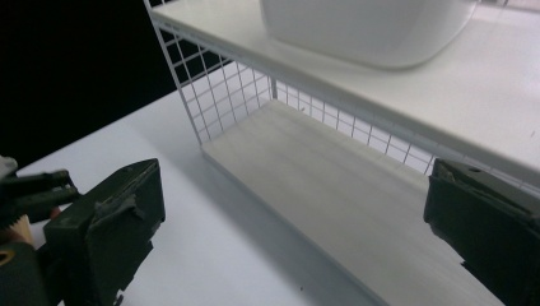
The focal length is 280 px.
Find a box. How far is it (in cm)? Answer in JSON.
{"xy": [369, 29], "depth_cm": 13.6}
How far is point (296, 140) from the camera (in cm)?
38.8
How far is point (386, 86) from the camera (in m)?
0.140
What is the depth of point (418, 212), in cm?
29.2
